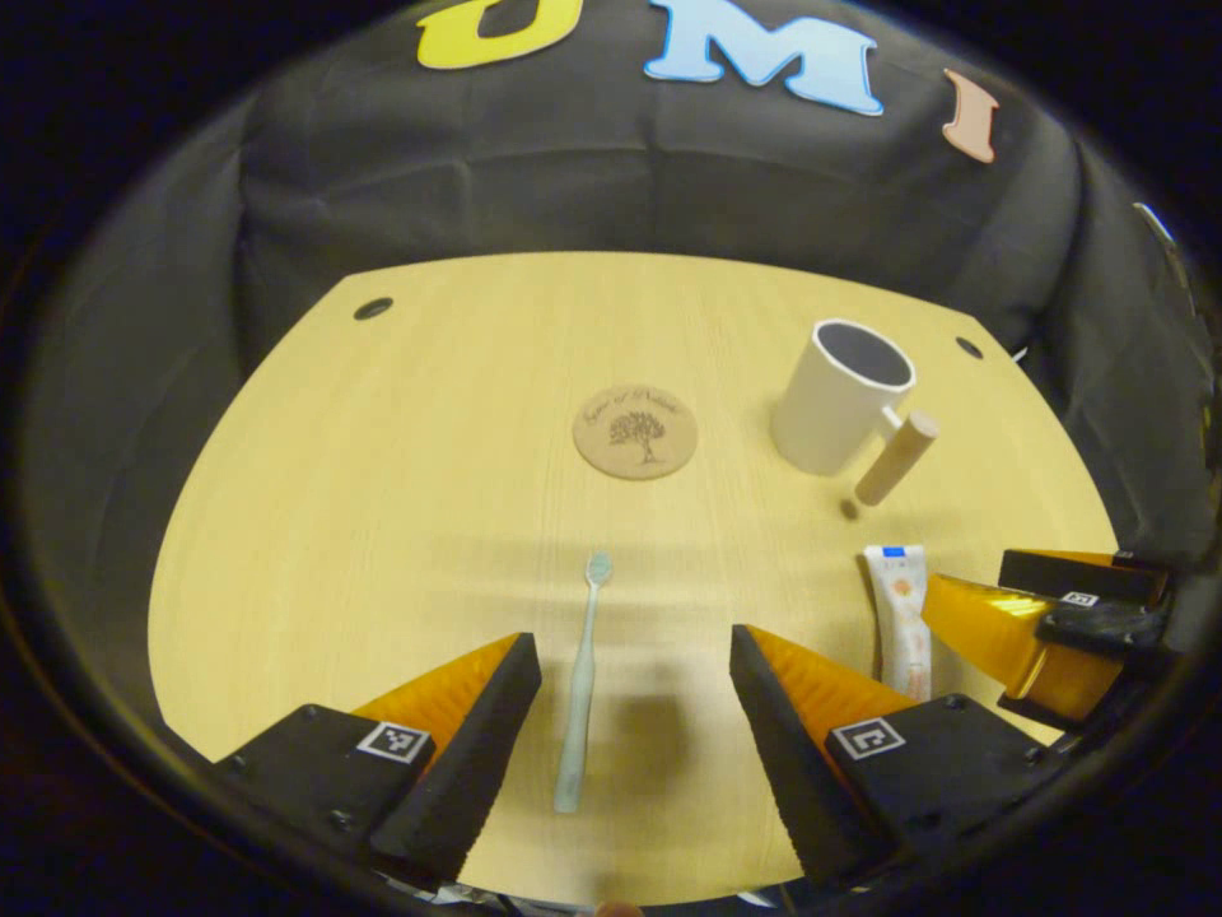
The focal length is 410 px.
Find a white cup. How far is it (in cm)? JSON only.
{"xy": [853, 380], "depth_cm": 21.9}
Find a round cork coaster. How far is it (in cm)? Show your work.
Position in the image: (632, 422)
Edge pixels: (573, 432), (696, 432)
Size in the image = 696 − 573 = 123 px
True size ≈ 9.4 cm
Depth = focal length × true size / size in the image = 410 × 9.4 / 123 = 31.3 cm
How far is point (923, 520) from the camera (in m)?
0.275
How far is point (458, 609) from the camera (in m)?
0.214
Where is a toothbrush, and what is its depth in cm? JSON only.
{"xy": [581, 708], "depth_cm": 18.6}
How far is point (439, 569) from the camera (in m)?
0.228
